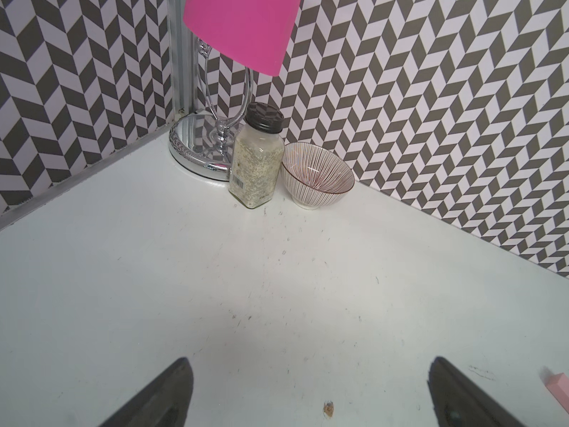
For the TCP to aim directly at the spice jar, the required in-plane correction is 48 mm left and 51 mm up.
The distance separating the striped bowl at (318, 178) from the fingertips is 330 mm.
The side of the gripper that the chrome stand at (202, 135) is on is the left.
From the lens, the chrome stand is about 367 mm away.
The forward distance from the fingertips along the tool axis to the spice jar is 224 mm.
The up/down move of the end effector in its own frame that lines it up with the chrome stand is 50 mm up.
